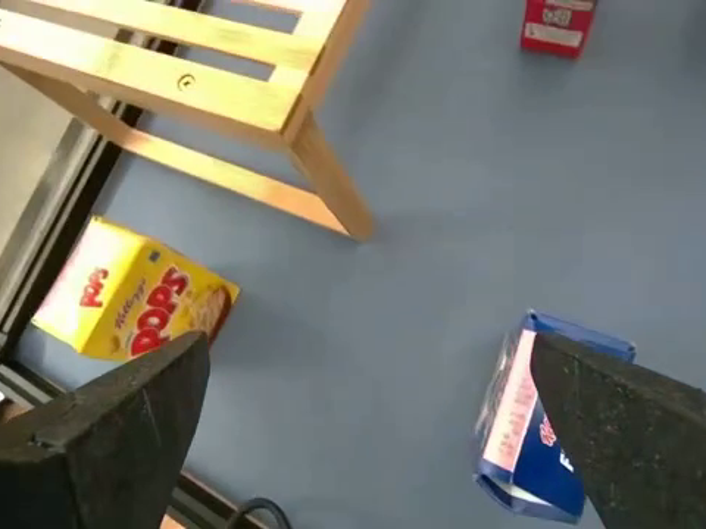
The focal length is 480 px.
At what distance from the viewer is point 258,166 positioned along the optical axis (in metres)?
0.392

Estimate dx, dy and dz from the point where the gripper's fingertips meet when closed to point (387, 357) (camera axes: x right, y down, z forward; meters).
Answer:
(0.019, 0.045, 0.224)

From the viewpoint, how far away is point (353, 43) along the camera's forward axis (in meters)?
0.403

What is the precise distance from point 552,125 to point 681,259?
124 mm

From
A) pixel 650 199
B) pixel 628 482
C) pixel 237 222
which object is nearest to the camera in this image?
pixel 628 482

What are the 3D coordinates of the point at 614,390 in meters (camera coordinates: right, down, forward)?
(0.044, 0.021, 0.081)

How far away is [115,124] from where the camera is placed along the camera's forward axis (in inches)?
15.86

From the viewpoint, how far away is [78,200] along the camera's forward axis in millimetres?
414

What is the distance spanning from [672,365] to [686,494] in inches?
10.83

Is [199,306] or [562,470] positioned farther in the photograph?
[199,306]

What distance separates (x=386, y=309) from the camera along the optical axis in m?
0.342

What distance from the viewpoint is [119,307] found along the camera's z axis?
26.4 centimetres

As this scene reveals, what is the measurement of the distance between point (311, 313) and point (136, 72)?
7.73 inches

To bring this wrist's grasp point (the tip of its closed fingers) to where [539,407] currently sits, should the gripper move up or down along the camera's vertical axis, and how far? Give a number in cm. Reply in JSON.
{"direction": "down", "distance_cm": 3.7}

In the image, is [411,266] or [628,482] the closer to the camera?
[628,482]

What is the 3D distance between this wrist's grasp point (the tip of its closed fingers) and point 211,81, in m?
0.161

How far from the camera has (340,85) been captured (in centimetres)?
39.5

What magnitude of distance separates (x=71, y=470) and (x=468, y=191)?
327 millimetres

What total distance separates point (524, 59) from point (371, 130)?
0.414ft

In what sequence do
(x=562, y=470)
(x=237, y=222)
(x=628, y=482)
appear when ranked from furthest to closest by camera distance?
(x=237, y=222) → (x=562, y=470) → (x=628, y=482)

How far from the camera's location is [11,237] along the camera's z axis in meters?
1.560

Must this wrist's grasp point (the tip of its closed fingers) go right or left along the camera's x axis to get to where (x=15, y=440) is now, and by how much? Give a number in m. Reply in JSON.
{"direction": "left", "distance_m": 0.047}

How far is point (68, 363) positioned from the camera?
0.384 metres

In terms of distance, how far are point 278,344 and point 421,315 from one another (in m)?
0.107

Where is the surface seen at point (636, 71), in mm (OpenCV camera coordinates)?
(201, -138, 348)

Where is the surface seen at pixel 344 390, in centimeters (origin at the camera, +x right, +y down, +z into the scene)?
(-0.6, 8.8, 33.4)
